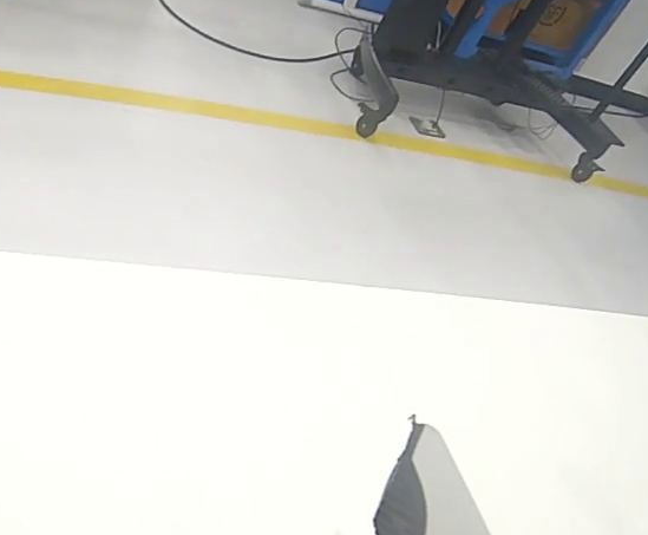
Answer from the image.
Q: Range to point [545, 273]? Roughly is fine. Answer in a sentence.
A: From where the picture was taken, point [545, 273] is about 2.1 meters away.
Q: Could you work out the distance between point [145, 126] and point [545, 273]? Roughly is fine. Answer in a sentence.
A: The Euclidean distance from point [145, 126] to point [545, 273] measures 1.4 meters.
Q: How far away from the viewer does point [207, 529] sit? Roughly is fine. Answer in a sentence.
A: The estimated depth of point [207, 529] from the camera is 0.3 meters.
Q: I'd like the distance from the camera to point [48, 240]. Roughly is fine. Answer in a sentence.
A: Along the camera's viewing axis, point [48, 240] is 1.3 meters out.
Q: For the log: distance between point [456, 14] and point [407, 122]? Roughly is fine. Answer in a sentence.
A: As the crow flies, point [456, 14] to point [407, 122] is 0.6 meters.
Q: If I'm looking through this camera, how far away is point [456, 14]? Roughly is fine. Answer in a sentence.
A: Judging by eye, point [456, 14] is 2.9 meters from the camera.
